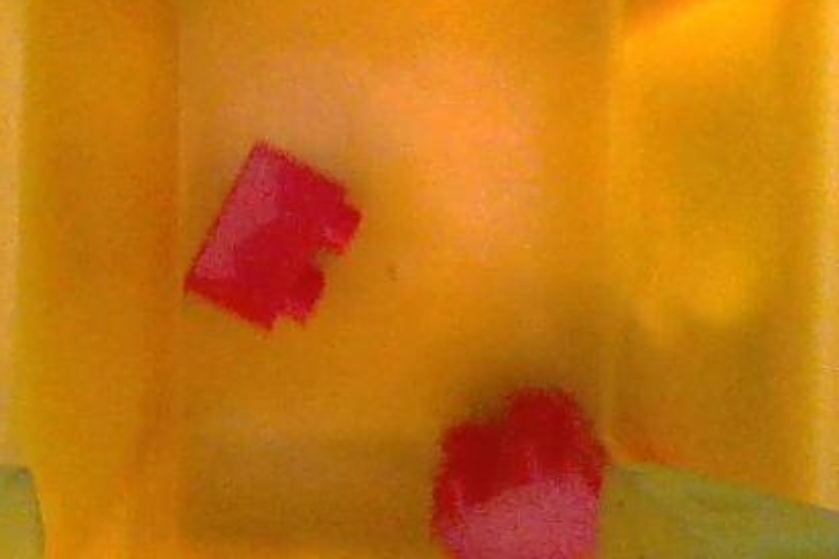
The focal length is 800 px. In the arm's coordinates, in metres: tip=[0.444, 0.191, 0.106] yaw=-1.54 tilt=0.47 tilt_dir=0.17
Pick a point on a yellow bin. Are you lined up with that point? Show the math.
Yellow bin: pixel (712, 120)
Where the gripper would land: (343, 366)
Error right in the image ≈ 0.064 m
Error up in the image ≈ 0.049 m
Image right, in the arm's axes = (cos(yaw), sin(yaw)) = (cos(-1.54), sin(-1.54)) = (0.031, -1.000)
Image up, in the arm's axes = (-sin(yaw), cos(yaw)) = (1.000, 0.031)
Move = error right · image right + error up · image up = 0.064 · (0.031, -1.000) + 0.049 · (1.000, 0.031) = (0.051, -0.062) m
Goal = tip + move = (0.444, 0.191) + (0.051, -0.062) = (0.495, 0.129) m
Distance to move = √(0.051² + (-0.062)²) = 0.080 m
Lined up (within 0.02 m)? 0.080 ≥ 0.02, so no
